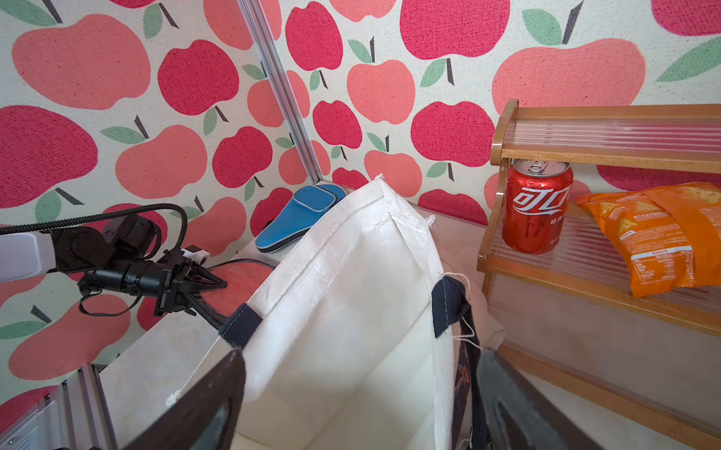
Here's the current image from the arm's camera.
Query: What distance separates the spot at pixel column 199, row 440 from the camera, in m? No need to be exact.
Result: 0.08
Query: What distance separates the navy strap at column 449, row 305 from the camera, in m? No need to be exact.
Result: 0.20
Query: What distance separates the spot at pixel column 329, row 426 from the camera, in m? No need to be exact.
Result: 0.40
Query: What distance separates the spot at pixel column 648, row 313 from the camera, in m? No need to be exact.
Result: 0.27
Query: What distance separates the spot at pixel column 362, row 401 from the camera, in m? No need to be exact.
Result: 0.42
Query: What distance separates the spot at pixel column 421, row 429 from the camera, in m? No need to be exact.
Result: 0.38
